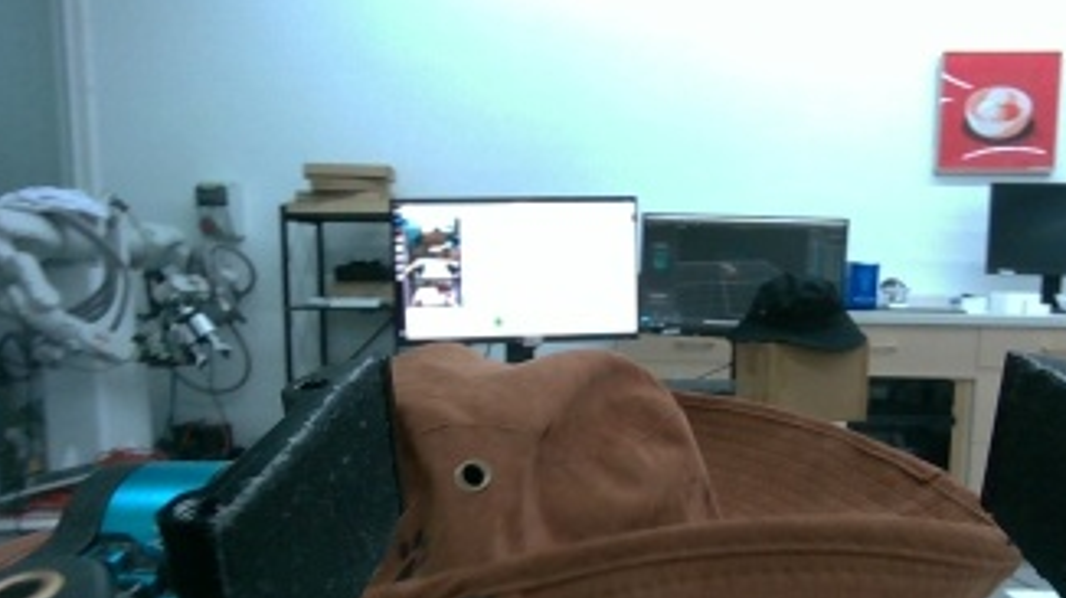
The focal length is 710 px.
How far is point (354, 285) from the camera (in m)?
3.264
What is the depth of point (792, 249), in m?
1.912
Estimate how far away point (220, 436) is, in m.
3.132
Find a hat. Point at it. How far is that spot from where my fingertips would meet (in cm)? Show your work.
Where the fingertips would meet: at (673, 403), depth ≈ 11.2 cm
Hat: at (799, 315), depth ≈ 158.1 cm
Forward = object depth − fingertip depth = 158.1 − 11.2 = 146.9 cm
Right of the fingertips ≈ 39.6 cm
Down from the fingertips ≈ -10.9 cm
Total distance = √(forward² + right² + down²) = √(146.9² + 39.6² + (-10.9)²) = 152.5 cm
